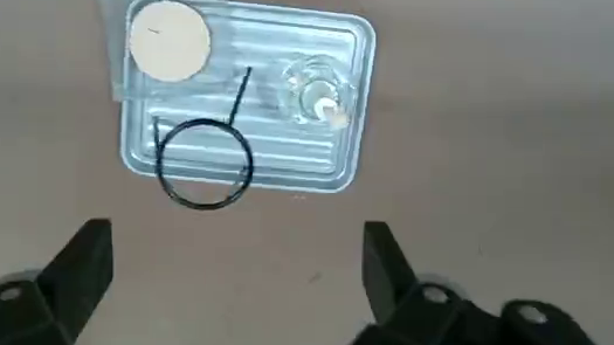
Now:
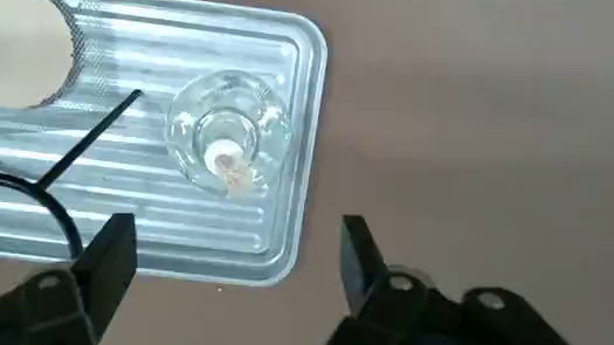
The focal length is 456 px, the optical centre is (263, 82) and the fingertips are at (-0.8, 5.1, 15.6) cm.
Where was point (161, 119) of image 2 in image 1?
[265, 86]
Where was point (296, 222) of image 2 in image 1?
[354, 152]
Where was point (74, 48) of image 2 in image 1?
[210, 41]
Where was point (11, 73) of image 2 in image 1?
[170, 58]
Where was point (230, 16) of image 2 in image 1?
[311, 17]
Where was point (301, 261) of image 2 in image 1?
[357, 176]
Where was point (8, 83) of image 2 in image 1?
[168, 65]
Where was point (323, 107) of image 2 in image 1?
[373, 74]
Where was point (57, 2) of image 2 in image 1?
[199, 11]
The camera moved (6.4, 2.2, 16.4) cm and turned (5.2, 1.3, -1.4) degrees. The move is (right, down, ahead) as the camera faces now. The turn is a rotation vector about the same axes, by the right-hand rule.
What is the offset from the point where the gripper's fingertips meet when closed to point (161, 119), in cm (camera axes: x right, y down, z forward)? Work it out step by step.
In image 1: (265, 86)
Lens distortion: small
Corrected for the turn = (265, 86) rotated by (-5.2, -1.3, 1.4) degrees = (254, 127)
Shift in x = 254 − 161 = 93 px
Pixels from centre = 254 − 263 = -9 px
Depth = (focal length × move right − pixels from centre × move ahead) / shift = (456 × 6.4 − (-9) × 16.4) / 93 = (2918.4 − (-147.6)) / 93 = 3066 / 93 = 33.0 cm
Right of the camera = (x − centre x) × depth / focal length = (161 − 263) × 33.0 / 456 = -7.4 cm
Down from the camera = (y − centre y) × depth / focal length = (119 − 82) × 33.0 / 456 = 2.7 cm
From the fingertips = (right, down, depth) − fingertips = (-7.4, 2.7, 33.0) − (-0.8, 5.1, 15.6) = (-6.6, -2.4, 17.4) cm
Would closing now pinch that exact spot? no
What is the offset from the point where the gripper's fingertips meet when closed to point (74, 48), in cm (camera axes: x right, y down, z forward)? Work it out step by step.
In image 1: (210, 41)
Lens distortion: small
Corrected for the turn = (210, 41) rotated by (-5.2, -1.3, 1.4) degrees = (200, 81)
Shift in x = 200 − 74 = 126 px
Pixels from centre = 200 − 263 = -63 px
Depth = (focal length × move right − pixels from centre × move ahead) / shift = (456 × 6.4 − (-63) × 16.4) / 126 = (2918.4 − (-1033.2)) / 126 = 3951.6 / 126 = 31.4 cm
Right of the camera = (x − centre x) × depth / focal length = (74 − 263) × 31.4 / 456 = -13.0 cm
Down from the camera = (y − centre y) × depth / focal length = (48 − 82) × 31.4 / 456 = -2.3 cm
From the fingertips = (right, down, depth) − fingertips = (-13.0, -2.3, 31.4) − (-0.8, 5.1, 15.6) = (-12.2, -7.4, 15.8) cm
Would closing now pinch that exact spot? no
